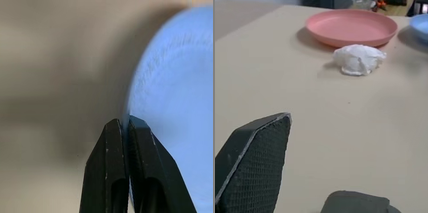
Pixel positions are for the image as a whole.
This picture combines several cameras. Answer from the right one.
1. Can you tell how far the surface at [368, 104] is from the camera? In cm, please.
36.0 centimetres
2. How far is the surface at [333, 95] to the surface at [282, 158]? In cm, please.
29.0 centimetres
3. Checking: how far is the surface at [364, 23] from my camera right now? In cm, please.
61.0 centimetres
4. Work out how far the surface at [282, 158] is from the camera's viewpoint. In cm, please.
9.5 centimetres
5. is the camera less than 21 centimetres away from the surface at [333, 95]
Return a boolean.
false
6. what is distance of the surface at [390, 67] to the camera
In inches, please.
17.4 inches
